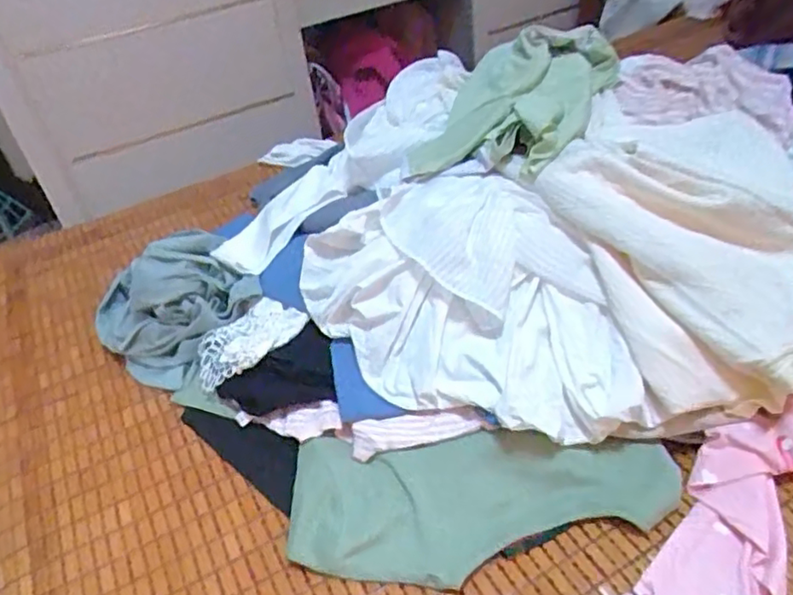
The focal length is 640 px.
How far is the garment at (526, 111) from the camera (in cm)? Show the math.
Opposite edges: (408, 176), (612, 47)
Physical size ~ 30.8 cm
Size in pixels = sqrt((612 - 408)**2 + (176 - 47)**2) = 241 px
Distance = focal length * physical size / size in pixels = 640 * 30.8 / 241 = 81.8 cm
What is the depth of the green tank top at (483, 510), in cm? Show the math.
Opposite edges: (289, 518), (679, 500)
Physical size ~ 36.3 cm
Size in pixels = sqrt((679 - 289)**2 + (518 - 500)**2) = 390 px
Distance = focal length * physical size / size in pixels = 640 * 36.3 / 390 = 59.6 cm
